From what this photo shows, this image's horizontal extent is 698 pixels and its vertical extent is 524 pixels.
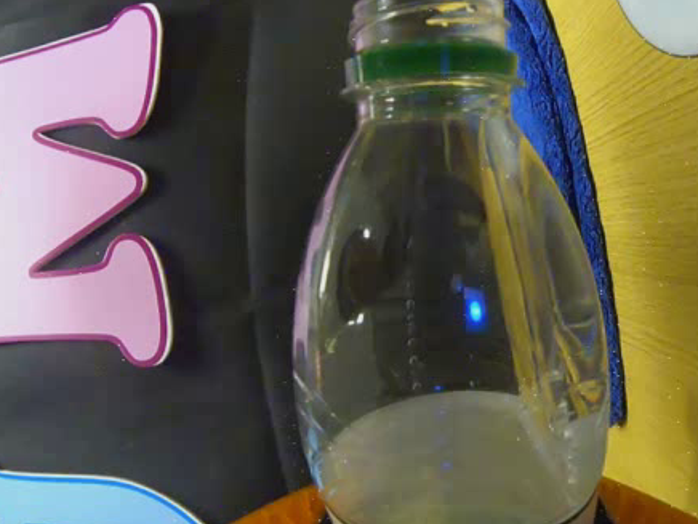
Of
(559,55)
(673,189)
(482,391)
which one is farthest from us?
(559,55)

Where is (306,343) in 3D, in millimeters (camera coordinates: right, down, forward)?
(-8, 17, 97)

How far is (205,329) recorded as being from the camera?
0.422m

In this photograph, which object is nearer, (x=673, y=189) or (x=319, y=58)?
(x=673, y=189)

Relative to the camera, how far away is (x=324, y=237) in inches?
3.69

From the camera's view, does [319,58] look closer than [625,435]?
No

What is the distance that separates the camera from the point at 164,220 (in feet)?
1.394

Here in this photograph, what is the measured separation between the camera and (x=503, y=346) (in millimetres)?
81

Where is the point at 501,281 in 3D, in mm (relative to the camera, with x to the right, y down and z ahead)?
(24, 4, 81)

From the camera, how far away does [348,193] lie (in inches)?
3.60

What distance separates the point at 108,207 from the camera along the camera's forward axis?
41.9 cm

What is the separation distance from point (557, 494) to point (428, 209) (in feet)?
0.212

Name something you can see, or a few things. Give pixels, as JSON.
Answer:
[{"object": "uncapped clear water bottle", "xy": [455, 330]}]

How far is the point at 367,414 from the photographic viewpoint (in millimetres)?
88

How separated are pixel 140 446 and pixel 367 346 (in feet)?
1.357

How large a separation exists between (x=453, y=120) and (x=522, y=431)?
0.062 metres

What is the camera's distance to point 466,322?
81 mm

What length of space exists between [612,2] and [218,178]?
33.7cm
